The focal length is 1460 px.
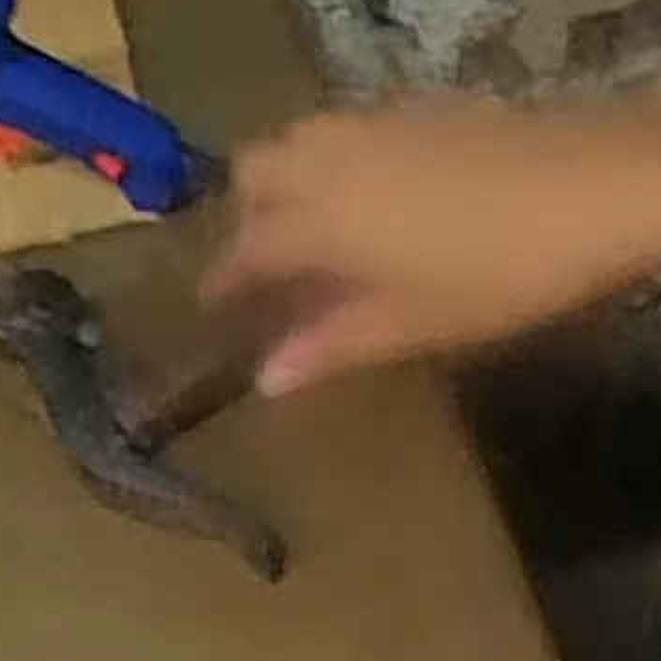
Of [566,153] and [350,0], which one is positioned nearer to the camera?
[566,153]

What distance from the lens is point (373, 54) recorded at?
614mm

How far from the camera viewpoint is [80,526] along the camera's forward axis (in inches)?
16.63

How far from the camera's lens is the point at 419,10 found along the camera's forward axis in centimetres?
58.1

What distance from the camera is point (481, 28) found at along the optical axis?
0.562 meters

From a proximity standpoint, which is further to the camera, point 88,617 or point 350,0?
point 350,0

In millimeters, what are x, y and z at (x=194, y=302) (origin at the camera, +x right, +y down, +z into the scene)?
(-43, -9, 464)

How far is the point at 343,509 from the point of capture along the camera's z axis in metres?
0.414

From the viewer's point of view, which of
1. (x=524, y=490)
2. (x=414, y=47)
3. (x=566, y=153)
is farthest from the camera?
(x=524, y=490)

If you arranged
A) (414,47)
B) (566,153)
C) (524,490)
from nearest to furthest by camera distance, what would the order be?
1. (566,153)
2. (414,47)
3. (524,490)

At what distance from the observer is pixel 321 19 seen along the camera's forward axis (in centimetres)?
61.6

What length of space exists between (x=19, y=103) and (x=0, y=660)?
0.175 m

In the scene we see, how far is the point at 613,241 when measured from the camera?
0.388 m

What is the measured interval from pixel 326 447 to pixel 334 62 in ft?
0.786

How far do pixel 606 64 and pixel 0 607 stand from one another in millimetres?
327

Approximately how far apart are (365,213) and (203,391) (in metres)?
0.074

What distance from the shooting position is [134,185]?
19.29 inches

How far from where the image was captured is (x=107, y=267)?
0.486 metres

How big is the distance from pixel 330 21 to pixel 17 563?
0.295 meters

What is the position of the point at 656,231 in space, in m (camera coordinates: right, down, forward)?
(0.087, -0.026, 0.387)

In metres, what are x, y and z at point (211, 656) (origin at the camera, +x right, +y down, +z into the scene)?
(-0.033, 0.089, 0.395)

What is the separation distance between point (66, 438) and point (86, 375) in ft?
0.082
